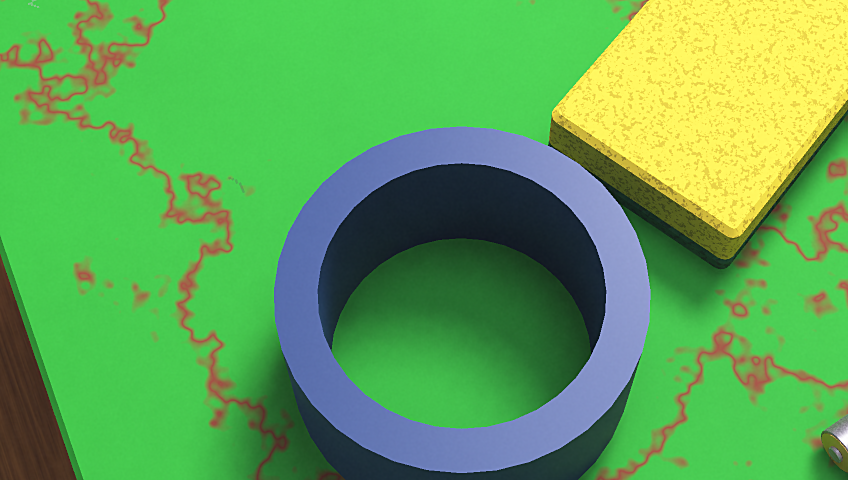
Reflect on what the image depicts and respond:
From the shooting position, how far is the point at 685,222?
17.49 inches

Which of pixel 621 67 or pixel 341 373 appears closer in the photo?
pixel 341 373

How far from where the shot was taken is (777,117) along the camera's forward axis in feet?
1.470

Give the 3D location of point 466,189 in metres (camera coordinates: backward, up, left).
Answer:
(-0.431, 0.014, -0.012)

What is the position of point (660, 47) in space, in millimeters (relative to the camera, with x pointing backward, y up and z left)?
(-459, 58, -71)

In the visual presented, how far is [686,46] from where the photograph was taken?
1.506 ft

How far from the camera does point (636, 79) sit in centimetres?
45.4

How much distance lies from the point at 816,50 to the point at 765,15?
0.019 m

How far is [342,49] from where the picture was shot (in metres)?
0.490

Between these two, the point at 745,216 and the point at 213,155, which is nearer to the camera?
the point at 745,216

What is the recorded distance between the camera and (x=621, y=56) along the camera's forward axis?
18.03 inches

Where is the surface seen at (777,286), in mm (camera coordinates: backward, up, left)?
(-452, -14, -105)

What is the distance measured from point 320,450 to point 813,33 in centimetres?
19.3

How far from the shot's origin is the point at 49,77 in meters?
0.487

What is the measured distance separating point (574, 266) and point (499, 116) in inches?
2.63

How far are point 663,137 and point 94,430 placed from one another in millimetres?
185

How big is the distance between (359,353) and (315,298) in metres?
0.049

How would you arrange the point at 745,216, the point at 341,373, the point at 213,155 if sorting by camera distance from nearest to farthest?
the point at 341,373
the point at 745,216
the point at 213,155

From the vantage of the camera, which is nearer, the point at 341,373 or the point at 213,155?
the point at 341,373

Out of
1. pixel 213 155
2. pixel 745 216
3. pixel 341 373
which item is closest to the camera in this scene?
pixel 341 373

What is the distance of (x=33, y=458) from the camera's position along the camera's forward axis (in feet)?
3.966

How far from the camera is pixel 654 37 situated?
1.511 ft

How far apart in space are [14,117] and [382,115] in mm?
116
